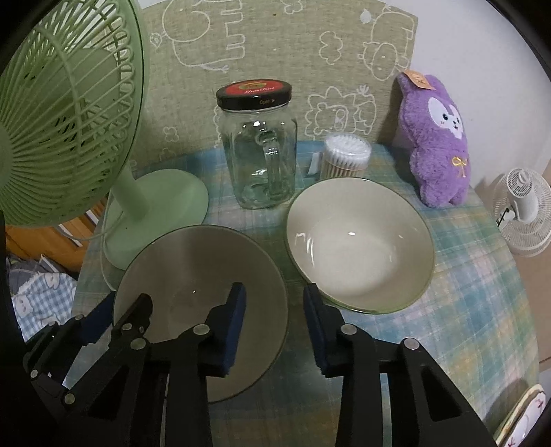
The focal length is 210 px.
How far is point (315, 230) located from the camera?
179mm

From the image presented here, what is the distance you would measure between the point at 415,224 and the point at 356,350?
0.464 feet

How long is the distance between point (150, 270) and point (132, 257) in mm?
92

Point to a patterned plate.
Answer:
(527, 420)

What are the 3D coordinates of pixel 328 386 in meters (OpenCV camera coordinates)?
(0.046, 0.127, 0.141)

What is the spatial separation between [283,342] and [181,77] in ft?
1.074

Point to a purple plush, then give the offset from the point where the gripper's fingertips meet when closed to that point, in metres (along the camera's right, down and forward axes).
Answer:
[437,138], offset (0.225, -0.171, 0.075)

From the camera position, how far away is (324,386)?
0.142 meters

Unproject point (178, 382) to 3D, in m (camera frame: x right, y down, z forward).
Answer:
(-0.030, 0.046, 0.049)

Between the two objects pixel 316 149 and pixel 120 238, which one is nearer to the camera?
pixel 120 238

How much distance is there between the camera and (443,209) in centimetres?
25.0

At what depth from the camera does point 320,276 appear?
17.5 centimetres

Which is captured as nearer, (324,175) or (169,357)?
(169,357)

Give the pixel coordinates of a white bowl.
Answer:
[358, 241]

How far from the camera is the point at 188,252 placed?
15.6 cm

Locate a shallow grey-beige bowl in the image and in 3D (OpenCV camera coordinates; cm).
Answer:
(193, 275), at (-6.5, 3.3, 16.1)

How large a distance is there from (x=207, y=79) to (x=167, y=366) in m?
0.317

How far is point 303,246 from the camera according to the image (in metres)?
0.162

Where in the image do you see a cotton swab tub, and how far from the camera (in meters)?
(346, 155), 0.206 meters

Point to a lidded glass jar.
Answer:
(258, 151)

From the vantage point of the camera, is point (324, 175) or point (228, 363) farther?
point (324, 175)

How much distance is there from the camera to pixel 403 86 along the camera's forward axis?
0.214 metres

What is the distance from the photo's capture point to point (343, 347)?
0.230 ft
